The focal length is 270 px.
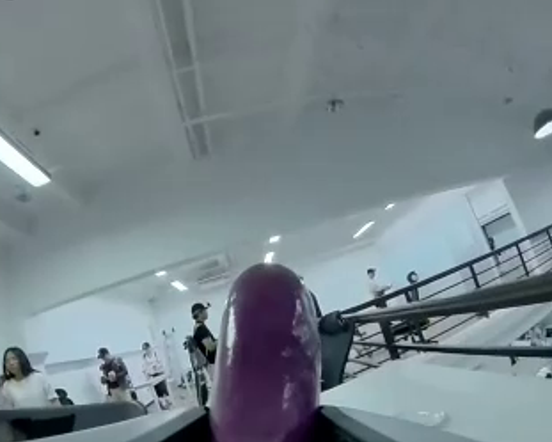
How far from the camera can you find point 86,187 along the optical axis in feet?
9.48

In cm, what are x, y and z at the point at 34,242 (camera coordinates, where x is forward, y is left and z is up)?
(275.3, 307.4, -11.7)

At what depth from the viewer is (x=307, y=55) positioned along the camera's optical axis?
2.48m

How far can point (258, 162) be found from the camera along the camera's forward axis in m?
3.13

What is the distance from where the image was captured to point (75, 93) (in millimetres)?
1922

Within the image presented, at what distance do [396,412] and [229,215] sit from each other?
8.594 ft

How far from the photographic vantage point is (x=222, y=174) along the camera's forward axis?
308.0 centimetres

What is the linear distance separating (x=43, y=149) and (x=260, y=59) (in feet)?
7.30

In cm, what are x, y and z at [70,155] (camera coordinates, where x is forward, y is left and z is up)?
(240.6, 208.6, 76.8)

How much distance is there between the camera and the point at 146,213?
2.95 meters

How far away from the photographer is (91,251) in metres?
2.81

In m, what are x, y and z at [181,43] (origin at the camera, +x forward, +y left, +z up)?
(1.997, 0.727, 1.453)

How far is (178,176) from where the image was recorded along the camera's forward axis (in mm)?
3040

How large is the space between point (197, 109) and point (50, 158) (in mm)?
1593

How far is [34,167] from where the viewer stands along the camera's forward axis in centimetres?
175.5

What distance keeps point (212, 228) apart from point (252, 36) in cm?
191.8
